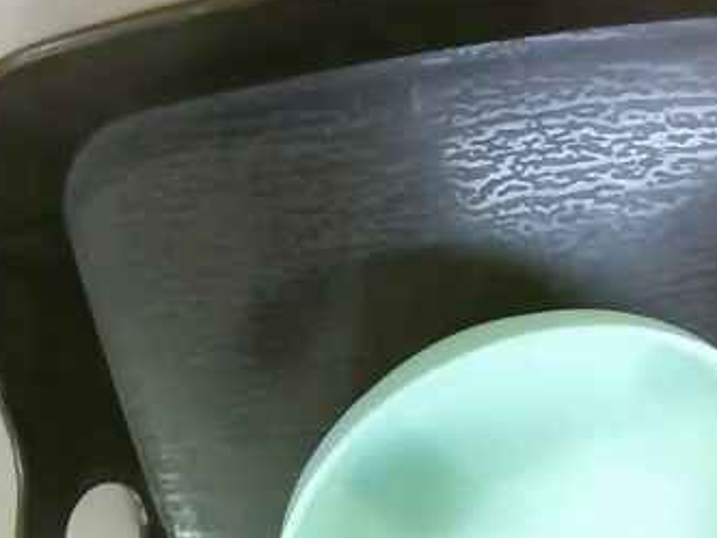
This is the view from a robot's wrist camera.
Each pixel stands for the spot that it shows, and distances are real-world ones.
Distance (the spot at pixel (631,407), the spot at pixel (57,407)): 13.9 centimetres.
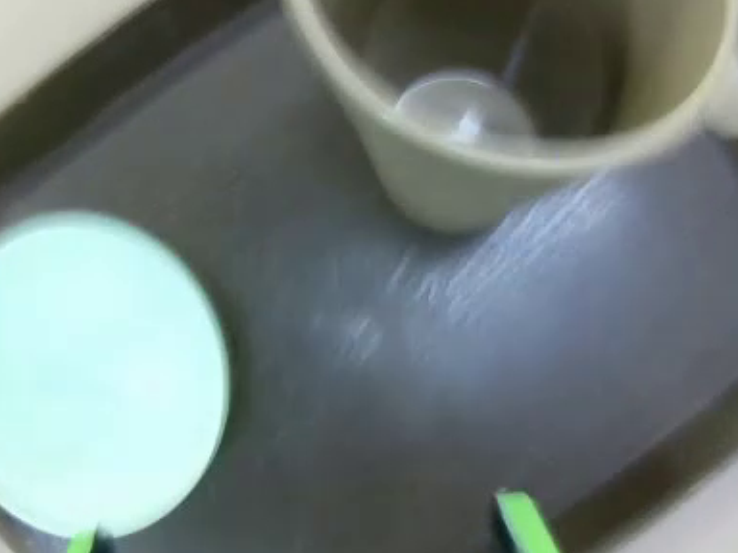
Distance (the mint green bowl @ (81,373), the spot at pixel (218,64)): 13.9 centimetres.
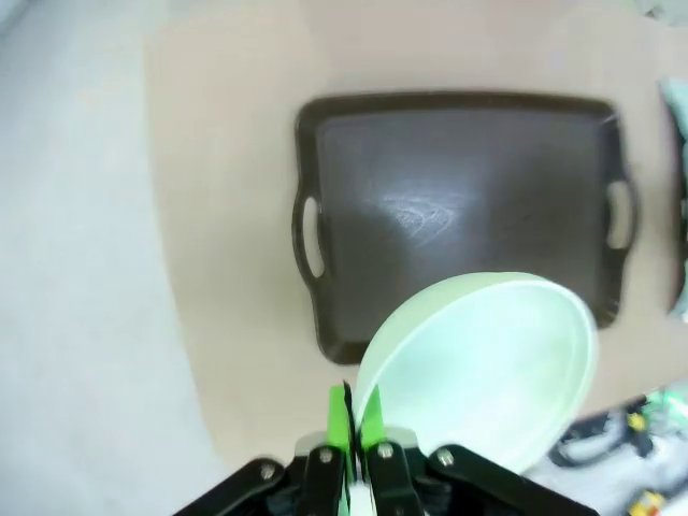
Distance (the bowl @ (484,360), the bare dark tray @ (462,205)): 28.7 centimetres.
